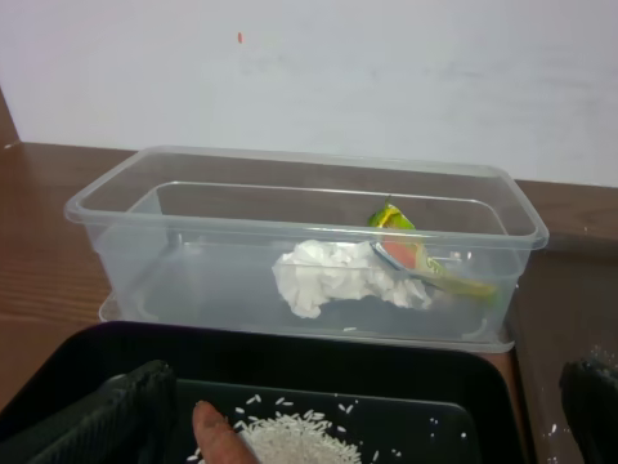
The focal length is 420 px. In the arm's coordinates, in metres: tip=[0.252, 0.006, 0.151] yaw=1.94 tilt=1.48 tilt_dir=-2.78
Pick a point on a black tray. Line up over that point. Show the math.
Black tray: at (431, 397)
Spot straight below the gripper: below the image
Offset right in the image ≈ 0.057 m
Offset up in the image ≈ 0.117 m
Image right, in the arm's axes = (cos(yaw), sin(yaw)) = (cos(1.94), sin(1.94)) = (-0.361, 0.933)
Image up, in the arm's axes = (-sin(yaw), cos(yaw)) = (-0.933, -0.361)
Move = offset right × image right + offset up × image up = 0.057 × (-0.361, 0.933) + 0.117 × (-0.933, -0.361) = (-0.130, 0.011) m
Target = tip + move = (0.252, 0.006) + (-0.130, 0.011) = (0.122, 0.017) m
Distance to move = √((-0.130)² + 0.011²) = 0.130 m
Lined up already (within 0.02 m)? 0.130 ≥ 0.02, so no
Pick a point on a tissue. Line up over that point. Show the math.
Tissue: at (328, 271)
Spot straight below the gripper: below the image
Offset right in the image ≈ -0.019 m
Offset up in the image ≈ 0.176 m
Image right, in the arm's axes = (cos(yaw), sin(yaw)) = (cos(1.94), sin(1.94)) = (-0.361, 0.933)
Image up, in the arm's axes = (-sin(yaw), cos(yaw)) = (-0.933, -0.361)
Move = offset right × image right + offset up × image up = -0.019 × (-0.361, 0.933) + 0.176 × (-0.933, -0.361) = (-0.157, -0.081) m
Target = tip + move = (0.252, 0.006) + (-0.157, -0.081) = (0.095, -0.075) m
Distance to move = √((-0.157)² + (-0.081)²) = 0.177 m
Lined up already (within 0.02 m)? 0.177 ≥ 0.02, so no
